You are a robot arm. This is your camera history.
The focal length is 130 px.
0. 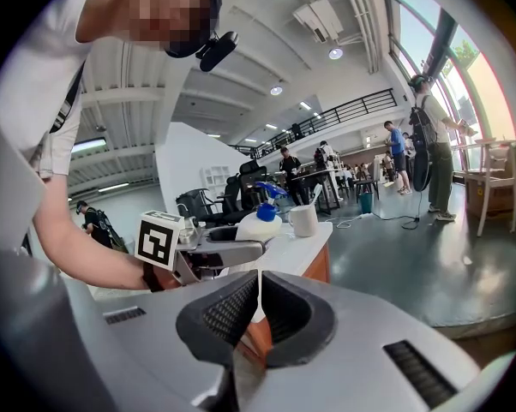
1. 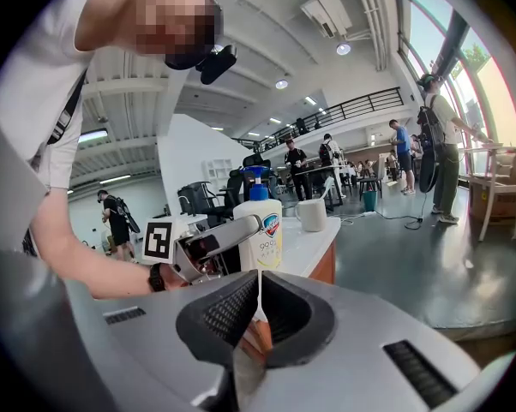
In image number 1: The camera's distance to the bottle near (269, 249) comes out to 22 cm.
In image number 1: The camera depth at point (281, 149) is 681 cm.
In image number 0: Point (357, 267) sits 79 cm from the camera.
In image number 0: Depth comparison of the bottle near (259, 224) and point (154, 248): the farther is the bottle near (259, 224).
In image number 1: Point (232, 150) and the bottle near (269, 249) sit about 495 cm from each other.
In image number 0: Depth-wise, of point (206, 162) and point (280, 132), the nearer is point (206, 162).
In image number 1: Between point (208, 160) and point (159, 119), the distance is 214 cm.
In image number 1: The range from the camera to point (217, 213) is 192 cm.
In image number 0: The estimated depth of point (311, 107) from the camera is 642 cm.
